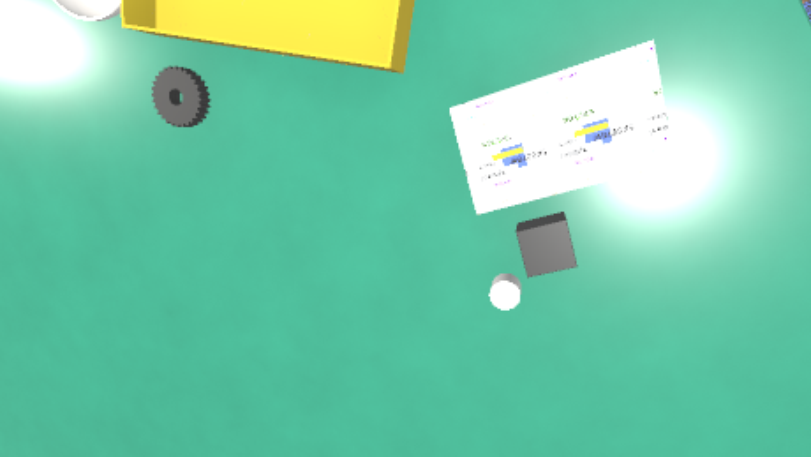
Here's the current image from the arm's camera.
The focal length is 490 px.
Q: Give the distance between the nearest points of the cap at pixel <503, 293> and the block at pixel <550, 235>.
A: 1.3 cm
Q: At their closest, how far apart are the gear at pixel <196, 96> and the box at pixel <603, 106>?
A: 20.4 cm
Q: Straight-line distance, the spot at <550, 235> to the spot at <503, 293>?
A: 5.8 cm
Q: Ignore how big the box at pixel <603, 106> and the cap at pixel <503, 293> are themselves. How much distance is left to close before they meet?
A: 5.3 cm
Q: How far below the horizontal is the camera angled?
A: 72°
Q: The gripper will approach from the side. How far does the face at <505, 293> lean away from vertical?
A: 89°
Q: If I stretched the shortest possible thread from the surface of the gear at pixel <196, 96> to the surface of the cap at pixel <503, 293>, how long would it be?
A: 27.5 cm
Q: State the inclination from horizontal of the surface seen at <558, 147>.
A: 0°
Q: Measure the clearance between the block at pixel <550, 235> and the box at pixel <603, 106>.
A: 1.6 cm
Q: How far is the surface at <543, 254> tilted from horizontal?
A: 0°
